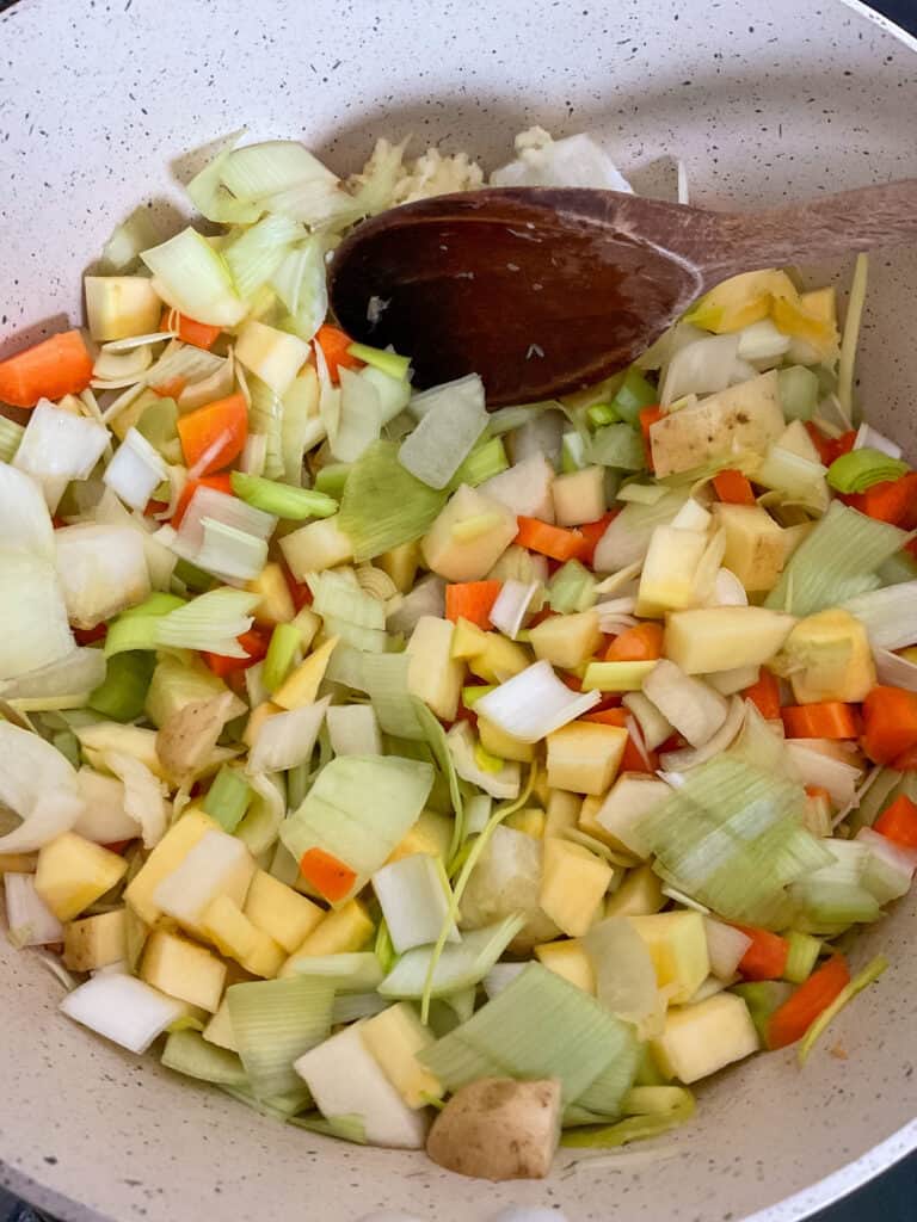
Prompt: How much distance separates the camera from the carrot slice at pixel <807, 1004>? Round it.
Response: Relative to the camera, the carrot slice at pixel <807, 1004> sits at a depth of 31 centimetres.

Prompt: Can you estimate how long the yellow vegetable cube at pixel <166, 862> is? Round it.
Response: Based on the photo, the length of the yellow vegetable cube at pixel <166, 862> is estimated at 2 centimetres.

